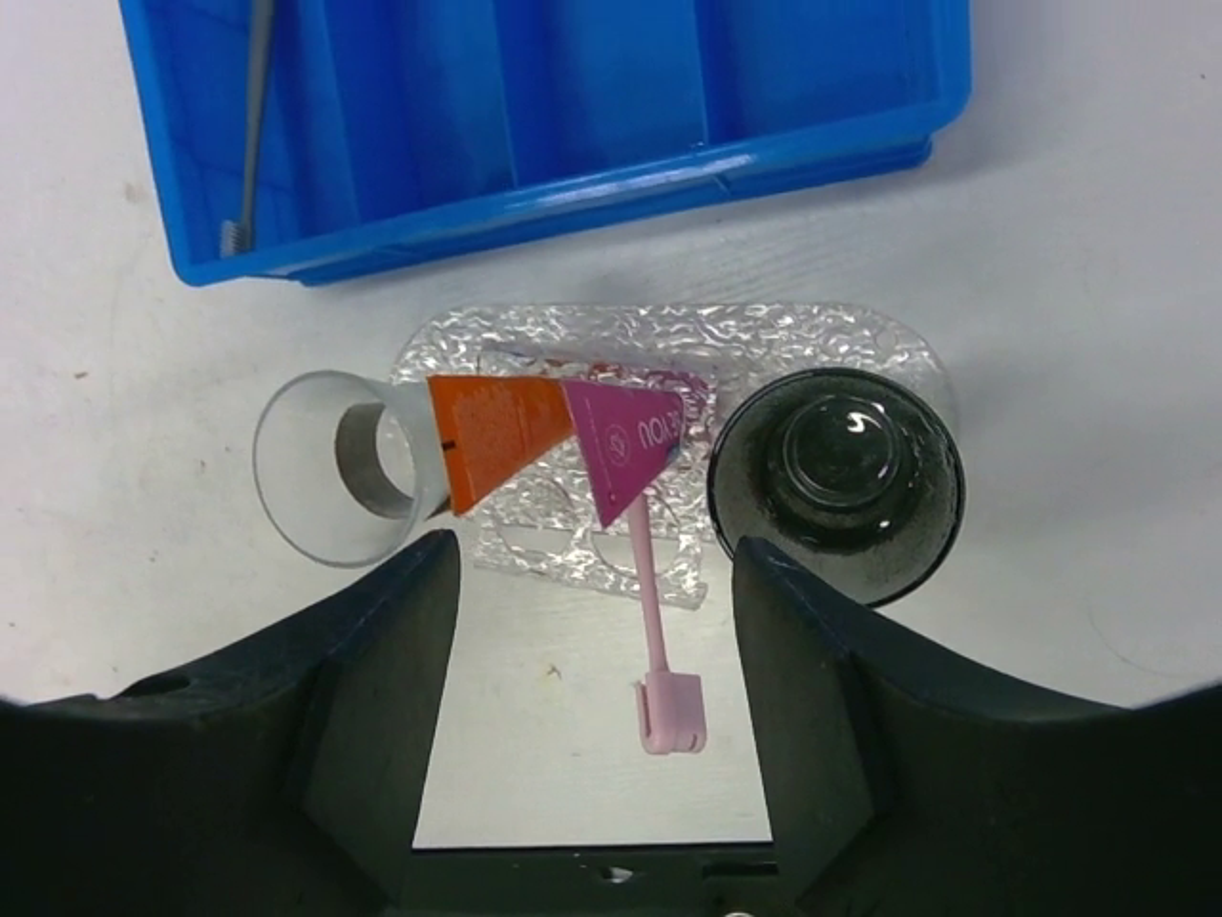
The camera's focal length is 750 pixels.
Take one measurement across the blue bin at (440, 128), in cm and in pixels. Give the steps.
True size ≈ 34.8 cm
Opposite edges: (147, 142), (928, 142)
Size in the image = 928 - 147 = 781 px
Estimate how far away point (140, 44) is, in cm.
34.1
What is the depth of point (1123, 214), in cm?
30.5
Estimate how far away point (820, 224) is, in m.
0.342
